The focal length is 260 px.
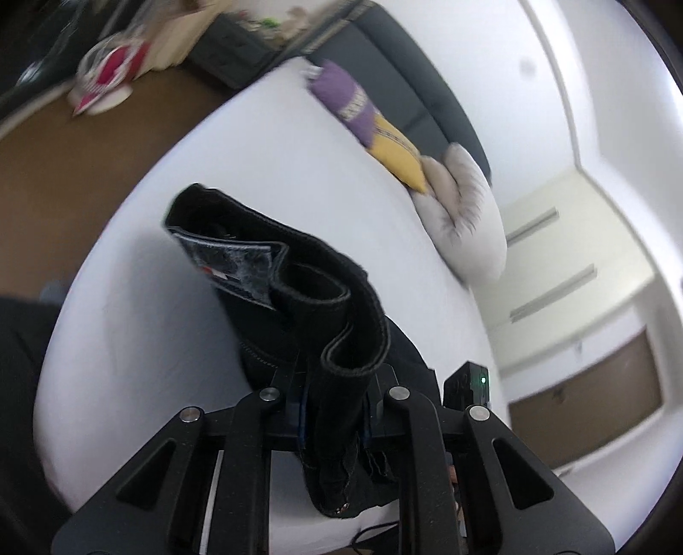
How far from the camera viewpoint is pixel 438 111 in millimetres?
1771

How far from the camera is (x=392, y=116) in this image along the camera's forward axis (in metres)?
1.786

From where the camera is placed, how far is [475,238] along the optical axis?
112.3 cm

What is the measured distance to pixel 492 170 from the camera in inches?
85.94

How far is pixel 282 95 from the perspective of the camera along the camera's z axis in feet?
2.130

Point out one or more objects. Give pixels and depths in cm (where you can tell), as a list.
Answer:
- pale grey fluffy pillow (466,218): 117.1 cm
- purple patterned cushion (341,102): 98.3 cm
- yellow cushion (396,154): 125.0 cm
- plain white sheet (264,179)

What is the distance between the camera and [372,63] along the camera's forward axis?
1.461 metres

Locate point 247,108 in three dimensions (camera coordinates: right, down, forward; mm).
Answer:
(-184, -342, 446)

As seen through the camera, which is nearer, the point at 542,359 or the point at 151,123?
the point at 151,123

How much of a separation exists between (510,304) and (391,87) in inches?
94.92

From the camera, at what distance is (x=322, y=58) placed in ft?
4.545

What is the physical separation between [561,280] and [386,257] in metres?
2.707

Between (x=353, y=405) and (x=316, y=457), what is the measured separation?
1.32 inches

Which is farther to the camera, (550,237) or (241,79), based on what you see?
(550,237)

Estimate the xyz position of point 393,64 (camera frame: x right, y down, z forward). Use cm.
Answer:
(42.1, -155.9, 147.1)

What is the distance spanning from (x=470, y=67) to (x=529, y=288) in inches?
88.87

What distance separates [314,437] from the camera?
0.082 metres

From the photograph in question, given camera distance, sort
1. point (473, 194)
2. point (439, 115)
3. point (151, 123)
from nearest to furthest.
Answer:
point (151, 123), point (473, 194), point (439, 115)
